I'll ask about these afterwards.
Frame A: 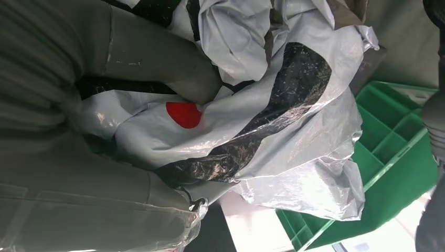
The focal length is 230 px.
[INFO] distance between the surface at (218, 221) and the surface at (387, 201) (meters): 0.40
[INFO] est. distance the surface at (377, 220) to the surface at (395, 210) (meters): 0.05
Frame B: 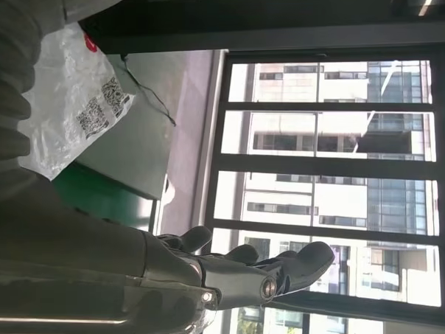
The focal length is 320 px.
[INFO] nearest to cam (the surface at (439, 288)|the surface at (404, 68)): surface at (439, 288)
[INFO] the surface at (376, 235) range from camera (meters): 2.59
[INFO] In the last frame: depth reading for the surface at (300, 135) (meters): 3.02
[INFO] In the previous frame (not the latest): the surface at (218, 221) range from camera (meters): 0.37
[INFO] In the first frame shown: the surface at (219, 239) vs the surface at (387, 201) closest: surface at (219, 239)
